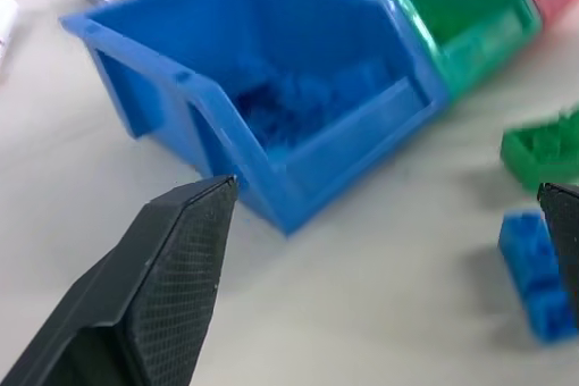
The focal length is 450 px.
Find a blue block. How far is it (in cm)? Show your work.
Position in the image: (539, 274)
Edge pixels: (515, 213), (559, 339)
Size in pixels = sqrt((559 - 515)^2 + (339 - 213)^2) = 133 px
Real size ≈ 5.3 cm
Distance from the camera = focal length * real size / size in pixels = 450 * 5.3 / 133 = 17.9 cm
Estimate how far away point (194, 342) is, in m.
0.075
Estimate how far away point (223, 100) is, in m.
0.180
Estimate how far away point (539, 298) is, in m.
0.167
